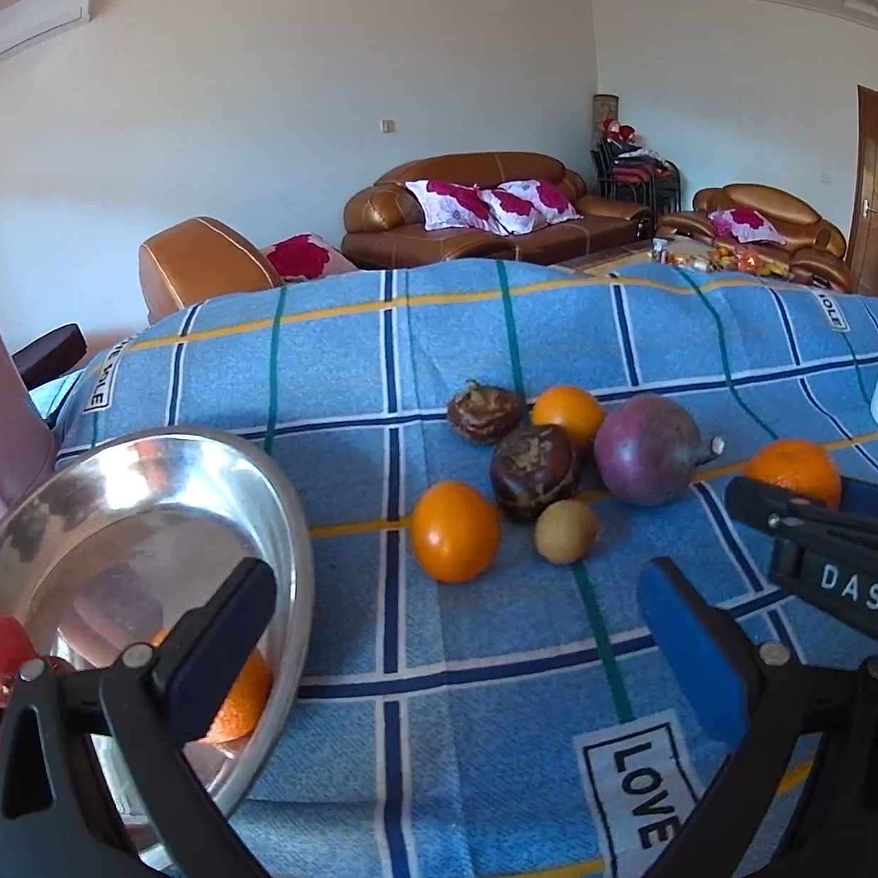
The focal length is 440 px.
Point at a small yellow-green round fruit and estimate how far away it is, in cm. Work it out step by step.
Pixel: (568, 524)
Edge pixels: (542, 555), (590, 507)
Apparent size = sqrt((590 - 542)**2 + (555 - 507)**2) = 68 px
Physical size ~ 2.8 cm
Distance = focal length * physical size / apparent size = 440 * 2.8 / 68 = 18.1 cm
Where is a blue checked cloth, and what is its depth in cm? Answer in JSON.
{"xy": [430, 750], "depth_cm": 11.5}
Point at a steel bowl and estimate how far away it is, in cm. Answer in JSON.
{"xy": [131, 537], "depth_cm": 19.1}
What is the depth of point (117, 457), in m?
0.201
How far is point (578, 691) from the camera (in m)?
0.129
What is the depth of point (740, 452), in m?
0.219
